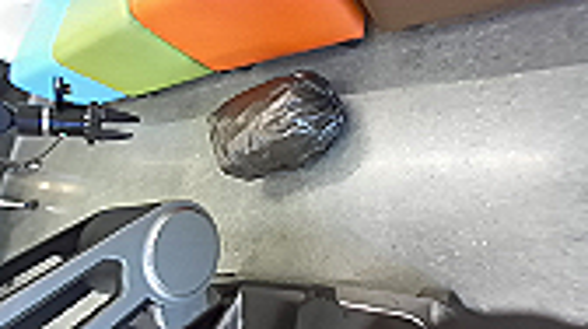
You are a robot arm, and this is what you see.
Q1. Can you estimate how wide the black trash bag near (278, 124) actually is? I need it in mm.
A1. 225 mm.

Q2. Need the black trash bag near (278, 124)'s length. I need it in mm.
A2. 349 mm.

Q3. How far back from the lens is the black trash bag near (278, 124)? I need it in mm.
A3. 760 mm.

